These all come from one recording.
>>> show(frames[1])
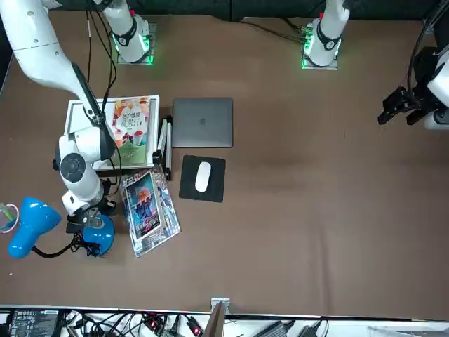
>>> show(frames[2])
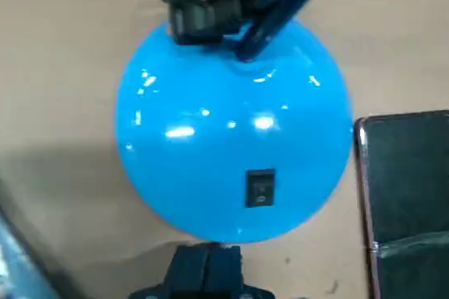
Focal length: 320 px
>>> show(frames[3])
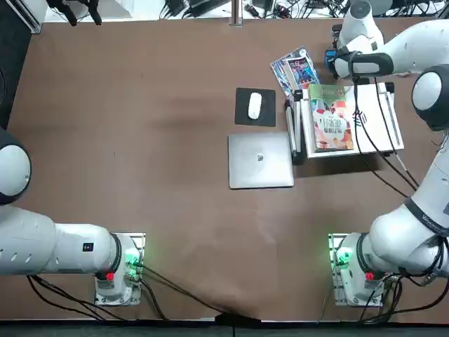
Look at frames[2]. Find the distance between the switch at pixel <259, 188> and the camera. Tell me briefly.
0.157 m or so.
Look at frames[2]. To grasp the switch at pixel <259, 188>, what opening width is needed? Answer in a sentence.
I'd put it at 0.014 m.
